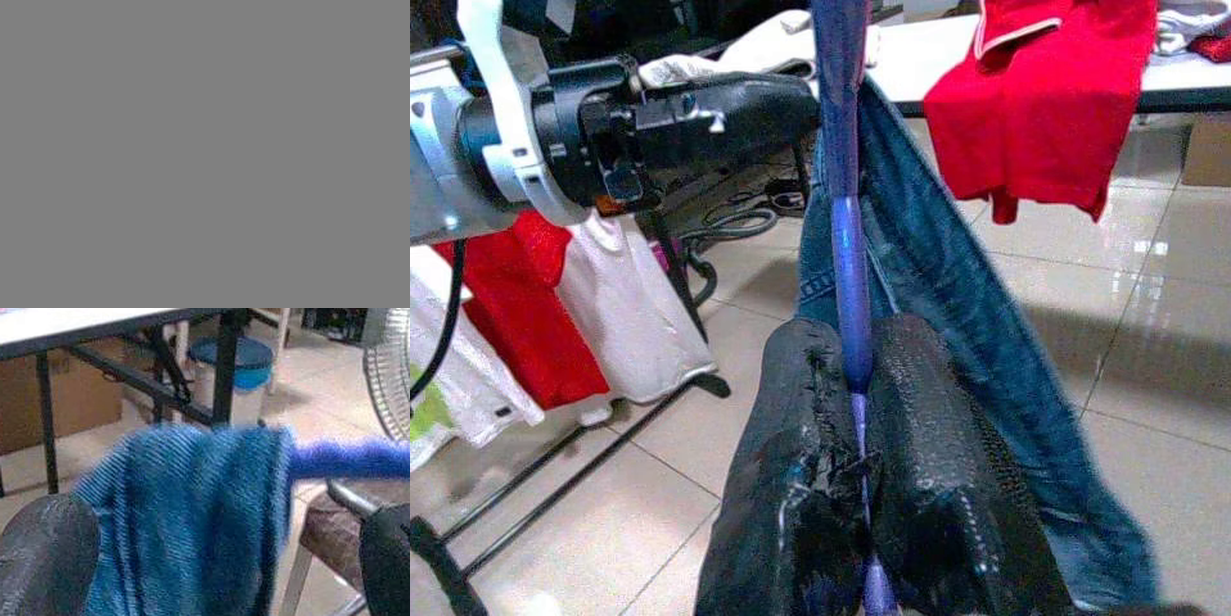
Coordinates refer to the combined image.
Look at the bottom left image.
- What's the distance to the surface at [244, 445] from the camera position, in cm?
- 11.5 cm
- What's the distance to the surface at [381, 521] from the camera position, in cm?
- 9.5 cm
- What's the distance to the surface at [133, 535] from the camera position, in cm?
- 12.1 cm
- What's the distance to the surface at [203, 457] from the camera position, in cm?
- 11.7 cm
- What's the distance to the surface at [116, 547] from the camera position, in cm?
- 12.1 cm
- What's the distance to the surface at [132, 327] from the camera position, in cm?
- 69.0 cm
